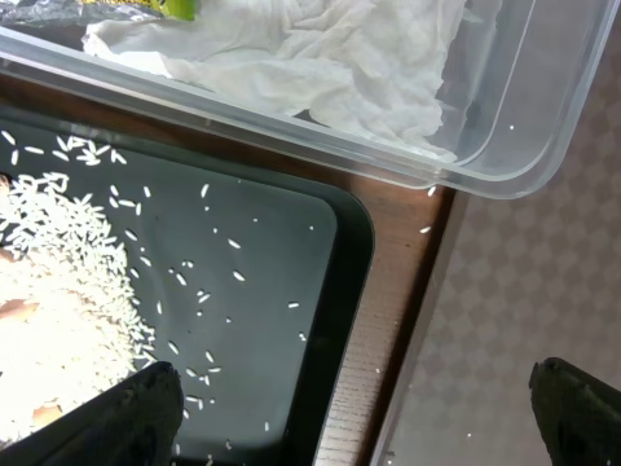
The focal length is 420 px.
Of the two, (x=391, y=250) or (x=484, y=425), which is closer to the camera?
(x=391, y=250)

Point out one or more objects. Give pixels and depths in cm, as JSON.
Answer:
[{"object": "black tray", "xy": [324, 304], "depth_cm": 22.8}]

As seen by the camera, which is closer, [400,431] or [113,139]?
[113,139]

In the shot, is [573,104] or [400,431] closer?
[573,104]

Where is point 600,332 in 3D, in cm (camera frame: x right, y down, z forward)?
(18.6, 6.4, 25.0)

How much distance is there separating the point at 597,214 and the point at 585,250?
0.075 feet

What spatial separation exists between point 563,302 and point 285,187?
183 millimetres

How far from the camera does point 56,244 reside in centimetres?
20.8

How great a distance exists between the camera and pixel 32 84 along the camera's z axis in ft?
0.649

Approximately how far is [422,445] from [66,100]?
266mm

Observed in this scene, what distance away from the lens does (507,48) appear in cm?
20.2

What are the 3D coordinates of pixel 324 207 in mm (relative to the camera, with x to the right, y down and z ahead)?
(8, -13, 219)

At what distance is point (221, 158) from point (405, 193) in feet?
0.316

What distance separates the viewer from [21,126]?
0.199 meters

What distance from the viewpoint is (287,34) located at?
0.621ft

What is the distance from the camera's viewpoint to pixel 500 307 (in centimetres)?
24.0

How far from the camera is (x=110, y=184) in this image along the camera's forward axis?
0.677ft

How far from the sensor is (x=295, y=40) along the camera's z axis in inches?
7.46
